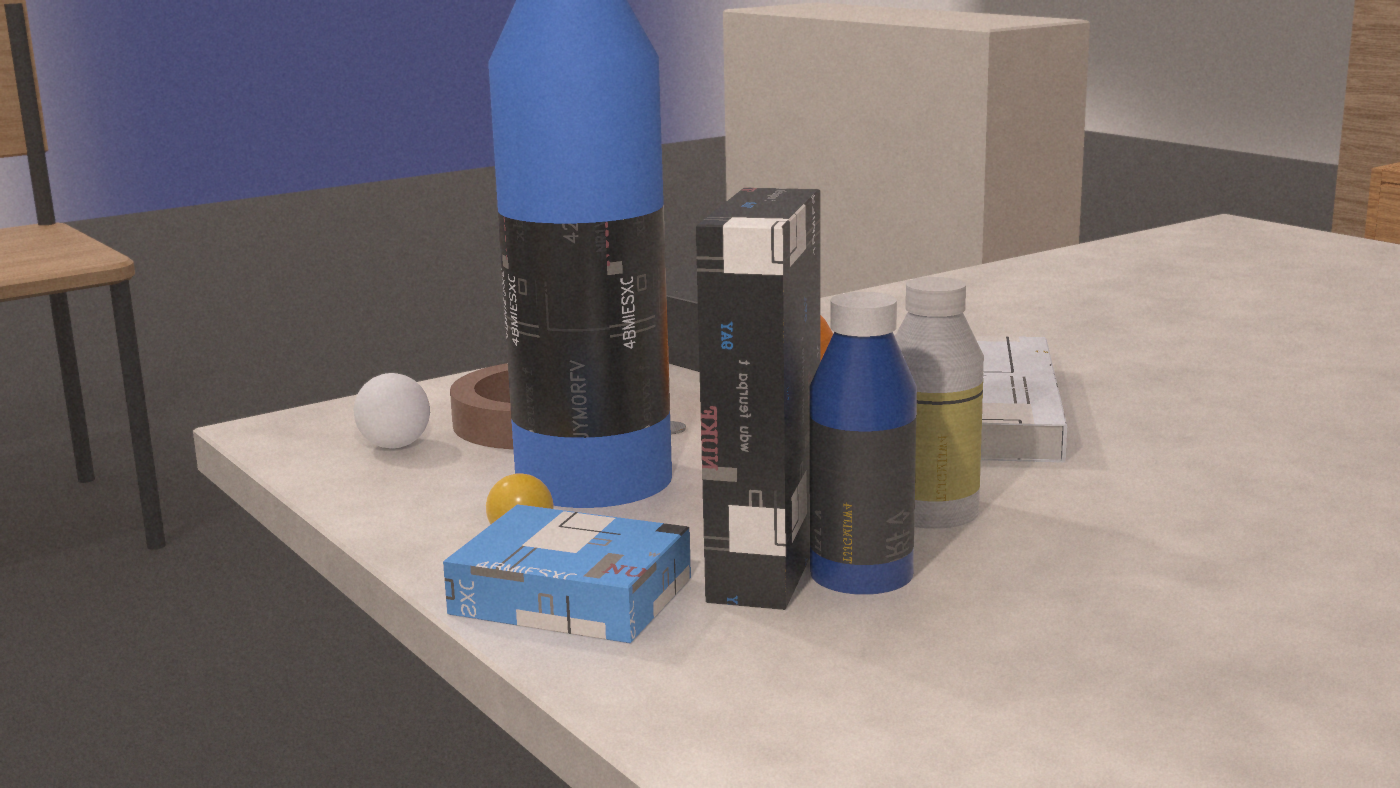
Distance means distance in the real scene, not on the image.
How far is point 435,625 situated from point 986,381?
40.1 cm

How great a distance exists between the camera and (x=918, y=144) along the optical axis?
2560mm

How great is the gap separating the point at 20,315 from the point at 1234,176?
3814 millimetres

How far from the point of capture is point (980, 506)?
82.7 cm

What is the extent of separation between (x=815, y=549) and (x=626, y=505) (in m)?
0.141

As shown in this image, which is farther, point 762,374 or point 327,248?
point 327,248

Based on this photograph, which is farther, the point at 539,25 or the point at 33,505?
the point at 33,505

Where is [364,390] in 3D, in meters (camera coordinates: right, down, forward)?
(-0.198, -0.002, 0.920)

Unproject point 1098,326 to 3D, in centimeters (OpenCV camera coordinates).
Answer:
(29.5, -5.0, 115.5)

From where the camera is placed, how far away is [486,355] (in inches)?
135.97

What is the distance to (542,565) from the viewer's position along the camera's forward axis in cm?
70.0

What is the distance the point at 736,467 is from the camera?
0.698m

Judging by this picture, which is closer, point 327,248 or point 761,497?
point 761,497

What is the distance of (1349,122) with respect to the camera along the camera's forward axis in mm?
3803

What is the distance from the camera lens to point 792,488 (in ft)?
2.337

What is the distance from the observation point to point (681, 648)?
680 millimetres

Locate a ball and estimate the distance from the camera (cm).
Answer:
(391, 410), 91.2 cm

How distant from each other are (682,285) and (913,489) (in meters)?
0.407
